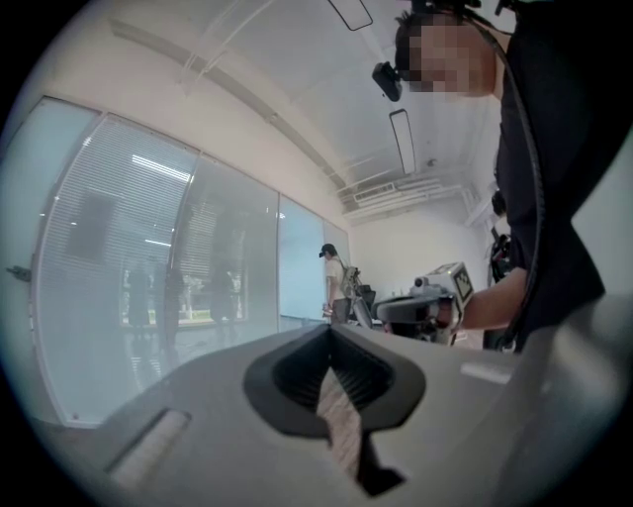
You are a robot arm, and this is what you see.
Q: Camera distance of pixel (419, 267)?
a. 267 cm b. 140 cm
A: a
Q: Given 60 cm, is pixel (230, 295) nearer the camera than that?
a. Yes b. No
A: b
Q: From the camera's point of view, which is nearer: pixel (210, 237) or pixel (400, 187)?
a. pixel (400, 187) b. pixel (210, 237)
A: b
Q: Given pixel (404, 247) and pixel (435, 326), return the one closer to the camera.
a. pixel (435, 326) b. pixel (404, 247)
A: a
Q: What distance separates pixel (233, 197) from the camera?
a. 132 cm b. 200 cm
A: a
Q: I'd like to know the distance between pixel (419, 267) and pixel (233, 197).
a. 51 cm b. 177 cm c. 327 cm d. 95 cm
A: c
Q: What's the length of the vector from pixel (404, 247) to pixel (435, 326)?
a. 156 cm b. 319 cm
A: b
